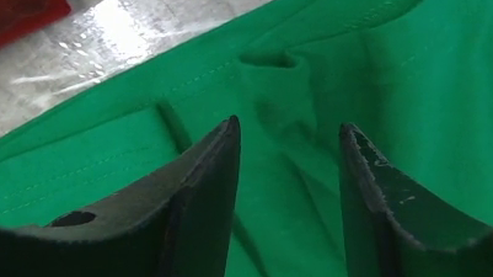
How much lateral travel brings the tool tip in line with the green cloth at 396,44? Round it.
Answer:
right by 4cm
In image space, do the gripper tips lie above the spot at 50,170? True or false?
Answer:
true
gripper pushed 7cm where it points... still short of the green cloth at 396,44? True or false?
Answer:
false
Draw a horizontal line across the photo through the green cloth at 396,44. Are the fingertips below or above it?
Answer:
below
